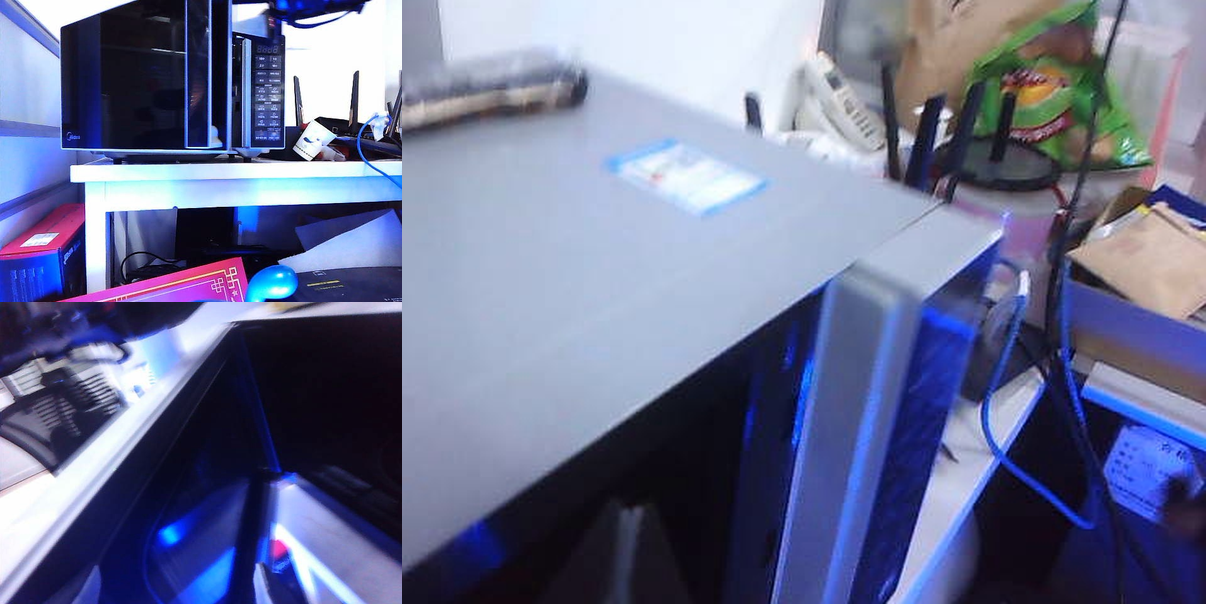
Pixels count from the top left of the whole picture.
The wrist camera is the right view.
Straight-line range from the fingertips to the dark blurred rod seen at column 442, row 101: 12.0in.
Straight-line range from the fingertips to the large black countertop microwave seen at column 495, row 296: 6.2in.
